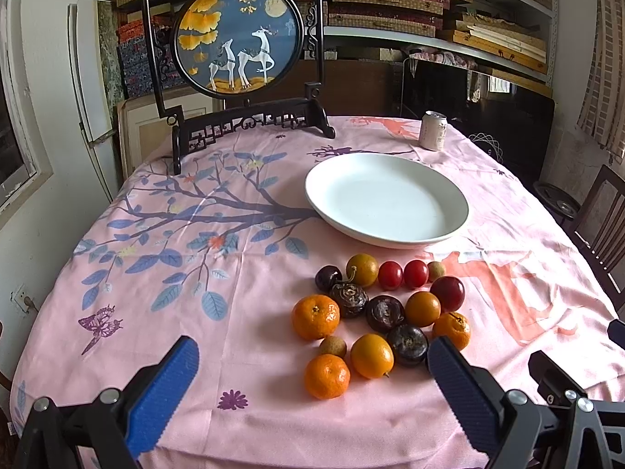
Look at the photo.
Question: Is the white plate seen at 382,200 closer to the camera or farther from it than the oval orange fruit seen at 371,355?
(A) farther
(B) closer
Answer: A

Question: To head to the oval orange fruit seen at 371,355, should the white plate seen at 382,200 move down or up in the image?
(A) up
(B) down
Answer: B

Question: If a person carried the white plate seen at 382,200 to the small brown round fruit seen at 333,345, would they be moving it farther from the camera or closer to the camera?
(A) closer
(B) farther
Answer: A

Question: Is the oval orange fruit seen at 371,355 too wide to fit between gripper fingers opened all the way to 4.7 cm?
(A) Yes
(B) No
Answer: B

